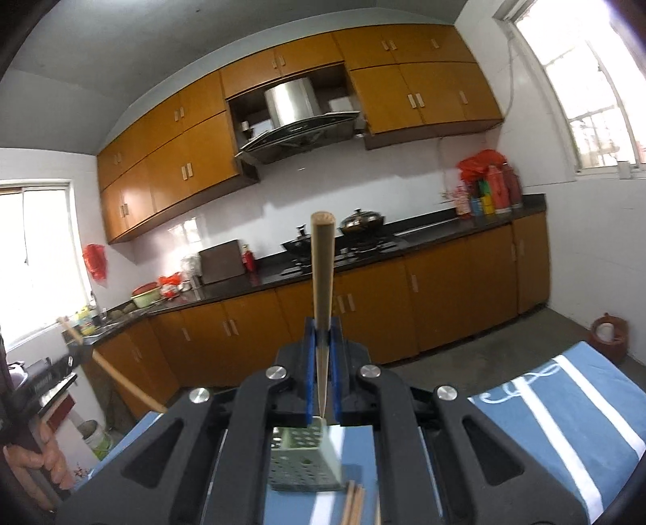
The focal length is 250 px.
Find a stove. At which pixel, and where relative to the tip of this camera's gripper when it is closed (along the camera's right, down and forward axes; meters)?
[343,246], offset (0.146, -0.147, 1.541)

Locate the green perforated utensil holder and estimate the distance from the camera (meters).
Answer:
(303, 465), 0.255 meters

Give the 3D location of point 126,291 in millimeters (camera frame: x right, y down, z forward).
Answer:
(-1963, 282, 1914)

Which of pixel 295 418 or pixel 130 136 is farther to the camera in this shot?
pixel 130 136

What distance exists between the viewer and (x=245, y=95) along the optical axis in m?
1.460

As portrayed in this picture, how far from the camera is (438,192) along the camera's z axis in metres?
1.777

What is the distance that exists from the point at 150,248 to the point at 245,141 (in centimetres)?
146.1

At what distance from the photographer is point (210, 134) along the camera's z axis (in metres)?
1.484

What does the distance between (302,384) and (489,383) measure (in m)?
1.422

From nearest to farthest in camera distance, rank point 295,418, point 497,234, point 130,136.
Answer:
point 295,418
point 497,234
point 130,136

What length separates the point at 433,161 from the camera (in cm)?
173.9

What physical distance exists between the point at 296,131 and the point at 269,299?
1.050 m

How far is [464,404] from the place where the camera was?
0.188 ft

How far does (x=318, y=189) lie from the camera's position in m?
1.866

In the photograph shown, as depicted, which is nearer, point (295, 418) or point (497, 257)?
point (295, 418)

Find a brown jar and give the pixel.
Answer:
[610, 335]

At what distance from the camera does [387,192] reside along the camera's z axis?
1821mm

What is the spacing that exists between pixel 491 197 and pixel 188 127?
92.00 inches

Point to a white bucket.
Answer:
(95, 440)

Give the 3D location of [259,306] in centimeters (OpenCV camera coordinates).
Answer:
(-37.6, 26.3, 145.9)

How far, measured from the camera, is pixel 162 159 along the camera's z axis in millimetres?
1544
